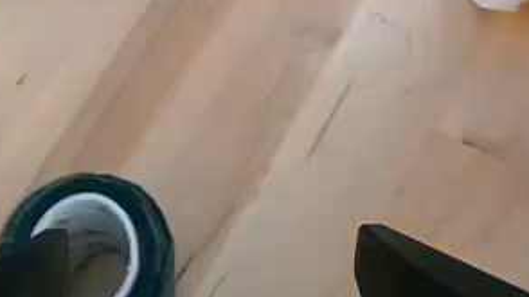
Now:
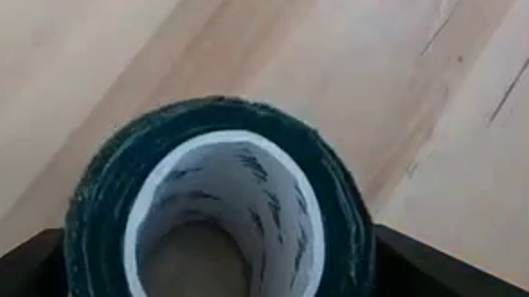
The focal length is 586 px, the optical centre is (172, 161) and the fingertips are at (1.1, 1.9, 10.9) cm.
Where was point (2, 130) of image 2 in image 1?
out of view
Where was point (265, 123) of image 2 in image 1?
[106, 186]
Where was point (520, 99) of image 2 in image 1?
[331, 138]
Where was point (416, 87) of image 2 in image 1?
[256, 137]
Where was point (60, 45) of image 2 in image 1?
[5, 140]
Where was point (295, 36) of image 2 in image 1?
[171, 111]
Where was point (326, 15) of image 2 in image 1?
[191, 93]
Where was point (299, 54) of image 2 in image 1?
[171, 124]
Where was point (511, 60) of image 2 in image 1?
[323, 110]
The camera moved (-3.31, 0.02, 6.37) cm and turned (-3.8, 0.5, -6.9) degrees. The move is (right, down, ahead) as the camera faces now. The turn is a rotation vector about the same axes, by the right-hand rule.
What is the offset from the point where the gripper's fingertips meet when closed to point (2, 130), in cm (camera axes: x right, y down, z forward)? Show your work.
In image 1: out of view, so can't triangulate
Depth by eye ≈ 14.3 cm
Right of the camera = (x - centre x) × depth / focal length = (2 - 172) × 14.3 / 586 = -4.1 cm
Down from the camera = (y - centre y) × depth / focal length = (130 - 161) × 14.3 / 586 = -0.8 cm
From the fingertips = (right, down, depth) - fingertips = (-4.1, -0.8, 14.3) - (1.1, 1.9, 10.9) = (-5.2, -2.7, 3.4) cm
Would the fingertips close on that exact spot? no
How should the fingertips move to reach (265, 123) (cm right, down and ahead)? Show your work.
In image 1: (106, 186)
Lens distortion: small
Corrected for the turn = (106, 186) rotated by (3.8, -0.5, 6.9) degrees = (101, 139)
Parallax in x = 101 - 265 = -164 px
Pixels from centre = 101 - 172 = -71 px
Depth = (focal length × move right - pixels from centre × move ahead) / parallax = (586 × (-3.31) - (-71) × 6.37) / (-164) = (-1939.66 - (-452.27)) / (-164) = -1487.39 / (-164) = 9.1 cm
Right of the camera = (x - centre x) × depth / focal length = (265 - 172) × 9.1 / 586 = 1.4 cm
Down from the camera = (y - centre y) × depth / focal length = (123 - 161) × 9.1 / 586 = -0.6 cm
From the fingertips = (right, down, depth) - fingertips = (1.4, -0.6, 9.1) - (1.1, 1.9, 10.9) = (0.3, -2.5, -1.8) cm
Would the fingertips close on that exact spot? no
